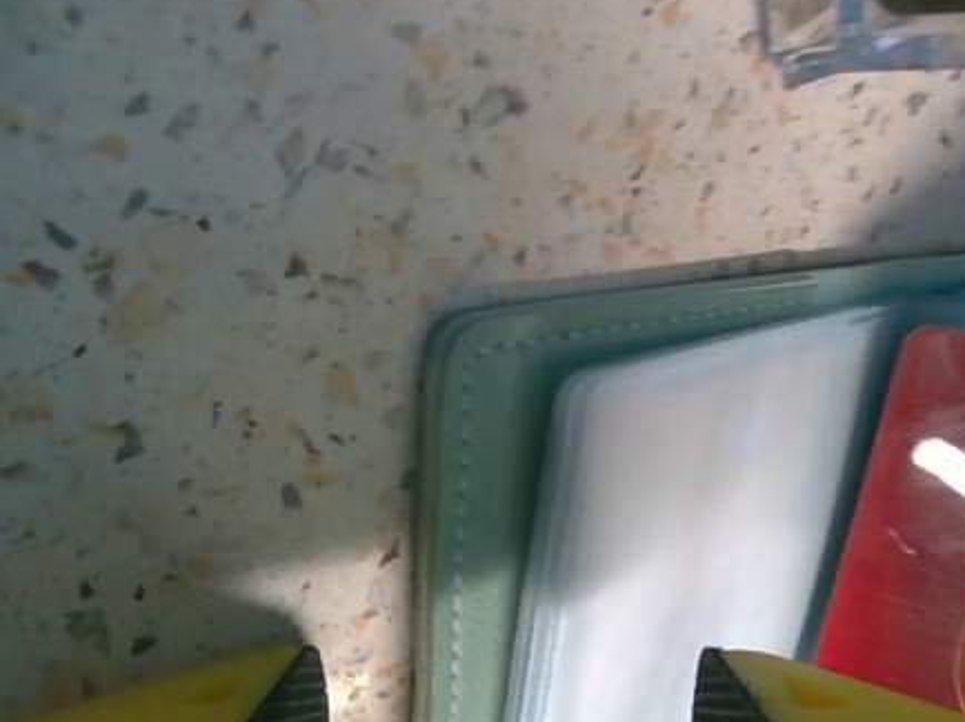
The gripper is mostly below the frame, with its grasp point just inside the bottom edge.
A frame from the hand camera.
Relative to where the hand is now, is the red card at (954, 609) left or right?
=> right
Would the hand remain short of the red card at (954, 609) following a 2 inches forward move along its axis?
=> no
